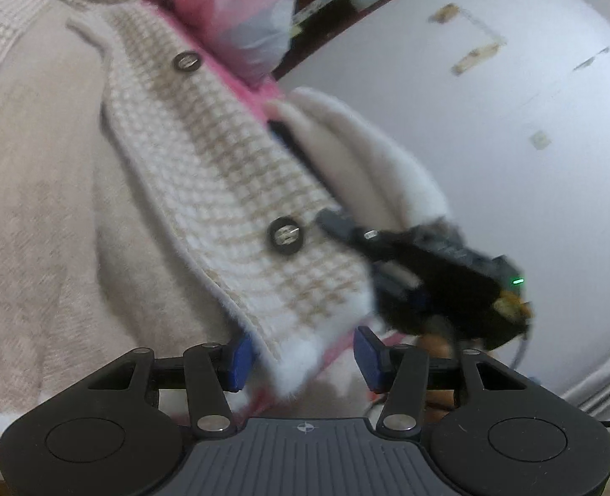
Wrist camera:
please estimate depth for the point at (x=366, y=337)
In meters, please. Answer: 0.119
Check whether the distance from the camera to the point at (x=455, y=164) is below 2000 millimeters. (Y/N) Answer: Y
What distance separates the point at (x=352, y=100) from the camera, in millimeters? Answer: 1681
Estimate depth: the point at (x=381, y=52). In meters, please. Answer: 1.615
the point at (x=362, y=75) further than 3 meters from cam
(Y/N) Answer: N
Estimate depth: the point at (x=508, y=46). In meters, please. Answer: 1.207
